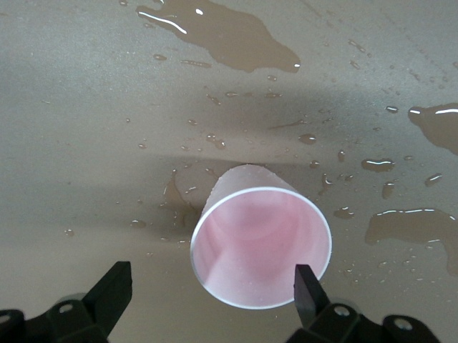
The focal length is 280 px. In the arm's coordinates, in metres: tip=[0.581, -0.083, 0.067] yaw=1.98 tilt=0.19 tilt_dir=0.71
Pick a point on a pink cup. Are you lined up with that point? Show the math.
Pink cup: pixel (258, 229)
Where the gripper would land: (213, 278)
Error right in the picture: about 0.037 m
Error up in the picture: about -0.002 m
Picture right, in the arm's axes = (cos(yaw), sin(yaw)) = (cos(1.98), sin(1.98)) = (-0.398, 0.917)
Picture up, in the arm's axes = (-sin(yaw), cos(yaw)) = (-0.917, -0.398)
Move = error right * picture right + error up * picture up = 0.037 * (-0.398, 0.917) + (-0.002) * (-0.917, -0.398) = (-0.013, 0.035) m
New position = tip + move = (0.581, -0.083) + (-0.013, 0.035) = (0.568, -0.048) m
Distance to move = sqrt((-0.013)^2 + 0.035^2) = 0.037 m
Lined up (within 0.02 m)? 0.037 >= 0.02, so no
